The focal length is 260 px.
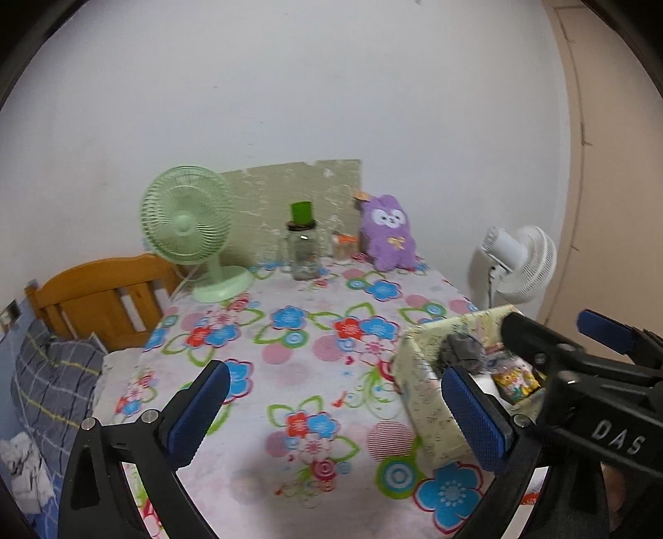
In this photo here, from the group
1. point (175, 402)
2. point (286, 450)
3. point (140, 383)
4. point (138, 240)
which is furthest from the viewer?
point (138, 240)

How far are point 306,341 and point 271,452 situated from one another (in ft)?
0.685

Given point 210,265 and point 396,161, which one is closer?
point 210,265

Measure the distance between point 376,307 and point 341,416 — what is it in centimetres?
26.0

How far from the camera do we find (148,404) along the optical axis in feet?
0.975

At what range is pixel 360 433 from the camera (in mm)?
277

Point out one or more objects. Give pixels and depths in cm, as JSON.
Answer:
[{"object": "grey cloth", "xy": [462, 350], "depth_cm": 27.2}, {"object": "purple plush toy", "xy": [388, 234], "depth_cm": 63.3}, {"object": "pale yellow fabric storage box", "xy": [431, 419], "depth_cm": 22.0}]

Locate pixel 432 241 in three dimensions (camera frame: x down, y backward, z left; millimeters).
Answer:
(-164, -806, -331)

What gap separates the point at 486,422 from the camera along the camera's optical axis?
0.065 metres

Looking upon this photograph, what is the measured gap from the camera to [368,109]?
0.572 metres

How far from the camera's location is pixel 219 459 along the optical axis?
239 mm

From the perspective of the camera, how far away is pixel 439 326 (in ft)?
0.982

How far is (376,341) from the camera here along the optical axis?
16.68 inches

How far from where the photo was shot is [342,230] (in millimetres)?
736

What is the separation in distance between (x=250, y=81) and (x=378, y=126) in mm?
377

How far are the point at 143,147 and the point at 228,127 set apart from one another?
26.8cm

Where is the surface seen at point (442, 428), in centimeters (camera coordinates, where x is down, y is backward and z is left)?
(12.9, -19.7, -10.1)

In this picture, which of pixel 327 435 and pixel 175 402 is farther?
pixel 327 435
